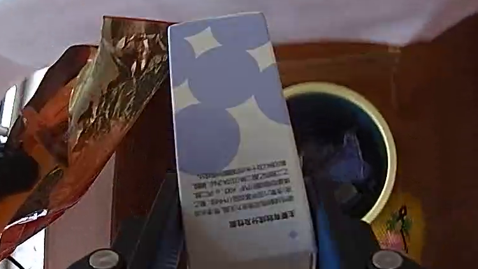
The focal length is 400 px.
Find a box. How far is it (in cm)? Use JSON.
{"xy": [249, 232], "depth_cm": 10.1}
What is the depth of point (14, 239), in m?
0.145
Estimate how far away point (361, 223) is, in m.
0.095
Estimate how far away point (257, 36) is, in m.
0.133
